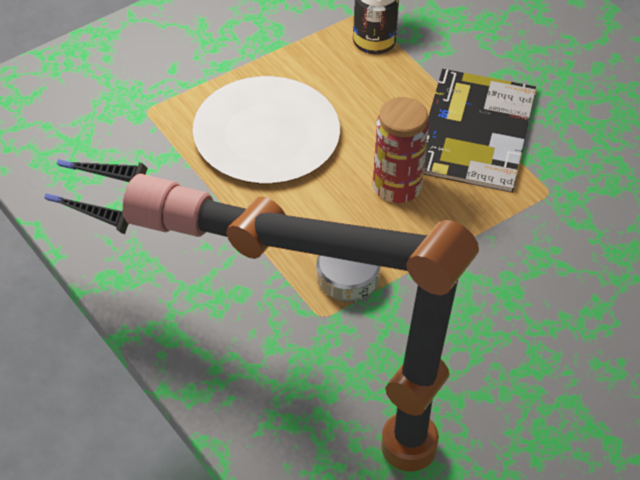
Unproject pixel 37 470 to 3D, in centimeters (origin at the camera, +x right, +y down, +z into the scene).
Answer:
(-50.4, 41.1, 252.2)

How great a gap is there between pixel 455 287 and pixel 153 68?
2.779ft

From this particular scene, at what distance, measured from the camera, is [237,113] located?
2.074 metres

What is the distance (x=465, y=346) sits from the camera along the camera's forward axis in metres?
1.822

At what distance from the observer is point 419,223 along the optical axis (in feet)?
6.404

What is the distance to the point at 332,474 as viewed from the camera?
1699 mm

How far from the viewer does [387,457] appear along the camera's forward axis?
1700 mm

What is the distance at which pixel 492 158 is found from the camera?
2.019 m

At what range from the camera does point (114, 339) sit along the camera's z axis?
181.8 cm

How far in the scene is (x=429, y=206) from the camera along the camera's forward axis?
6.470ft

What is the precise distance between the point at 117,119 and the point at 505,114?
22.37 inches

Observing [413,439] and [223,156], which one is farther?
[223,156]

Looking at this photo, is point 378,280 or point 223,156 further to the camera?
point 223,156

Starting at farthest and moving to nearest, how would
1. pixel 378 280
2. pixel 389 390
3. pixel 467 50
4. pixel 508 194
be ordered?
pixel 467 50, pixel 508 194, pixel 378 280, pixel 389 390

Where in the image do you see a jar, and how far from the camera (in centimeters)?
(400,149), 188.4 centimeters

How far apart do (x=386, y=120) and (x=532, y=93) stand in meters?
0.332

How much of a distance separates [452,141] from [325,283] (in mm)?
330

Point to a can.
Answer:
[346, 278]

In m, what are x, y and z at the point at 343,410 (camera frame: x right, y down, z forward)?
(0.029, 0.212, 1.757)
